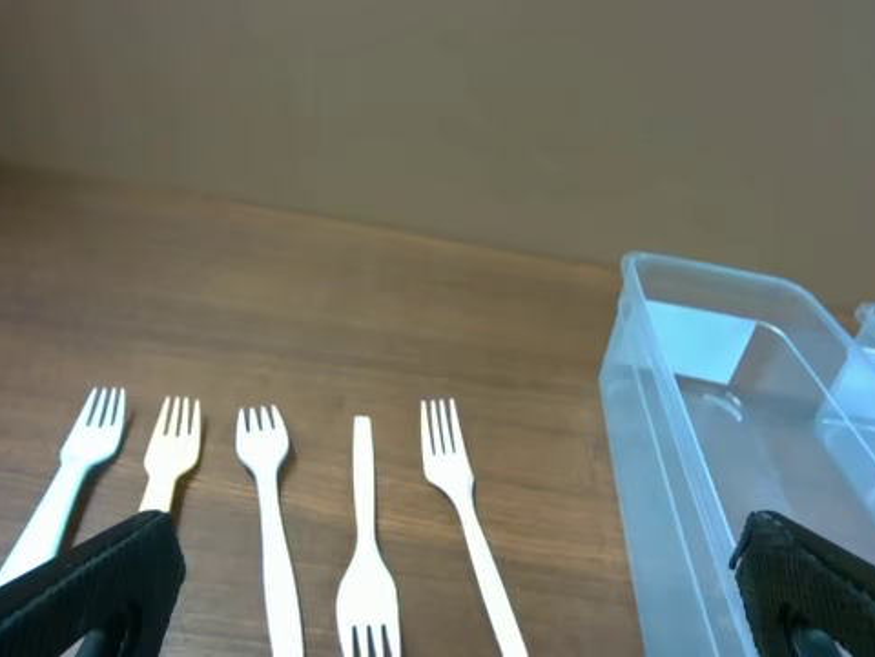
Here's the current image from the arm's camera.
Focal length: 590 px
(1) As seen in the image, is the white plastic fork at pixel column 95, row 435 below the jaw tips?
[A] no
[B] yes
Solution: [A]
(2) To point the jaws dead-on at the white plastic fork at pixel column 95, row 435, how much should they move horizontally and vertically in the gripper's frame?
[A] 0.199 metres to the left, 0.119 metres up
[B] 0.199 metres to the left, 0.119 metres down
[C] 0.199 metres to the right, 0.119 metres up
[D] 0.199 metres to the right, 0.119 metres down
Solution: [B]
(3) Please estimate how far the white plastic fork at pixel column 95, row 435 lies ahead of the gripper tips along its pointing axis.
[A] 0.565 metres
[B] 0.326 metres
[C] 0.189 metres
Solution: [C]
